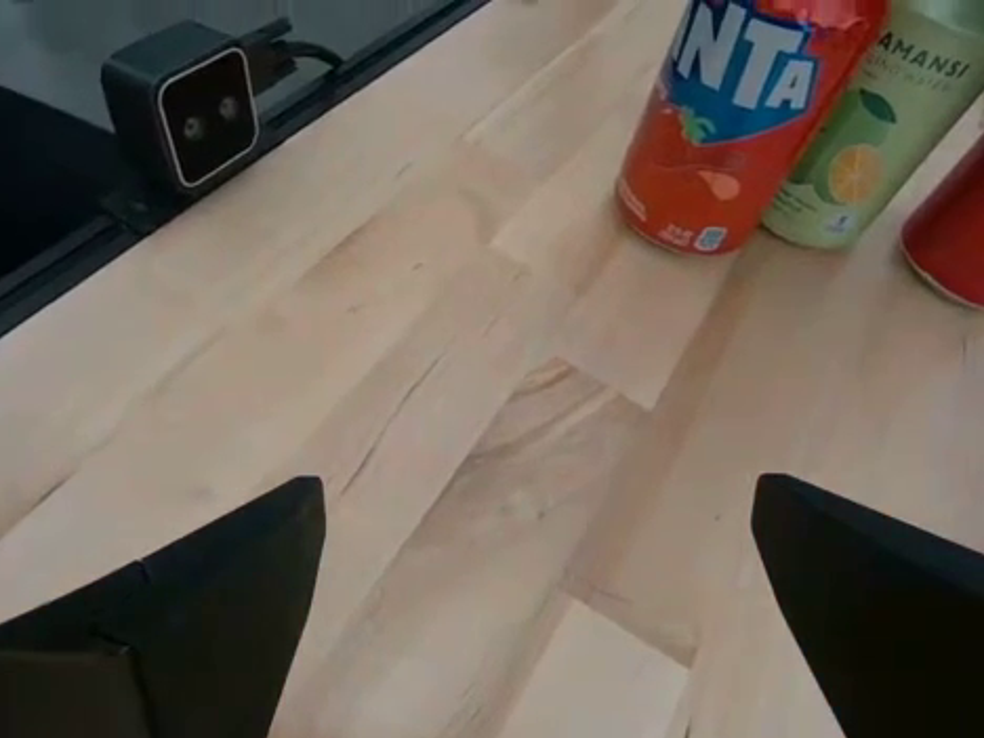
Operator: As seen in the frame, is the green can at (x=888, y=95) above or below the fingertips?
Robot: Above
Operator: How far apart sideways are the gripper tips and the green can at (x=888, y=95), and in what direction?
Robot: Right by 5.5 in
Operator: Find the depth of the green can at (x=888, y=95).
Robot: About 9.8 in
